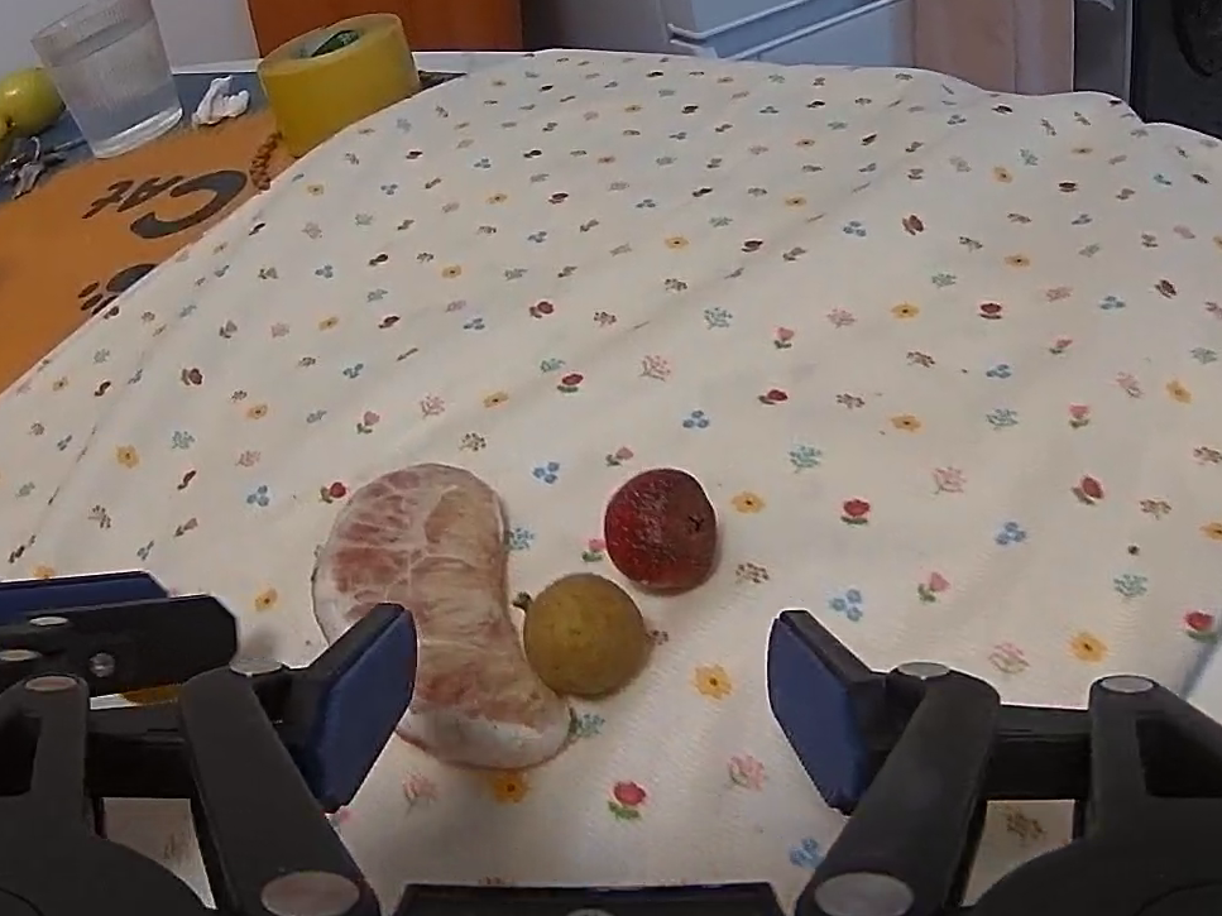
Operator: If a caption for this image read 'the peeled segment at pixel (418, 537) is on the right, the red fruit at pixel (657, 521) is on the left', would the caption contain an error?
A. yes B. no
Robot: A
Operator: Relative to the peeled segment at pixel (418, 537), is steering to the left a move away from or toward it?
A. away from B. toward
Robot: B
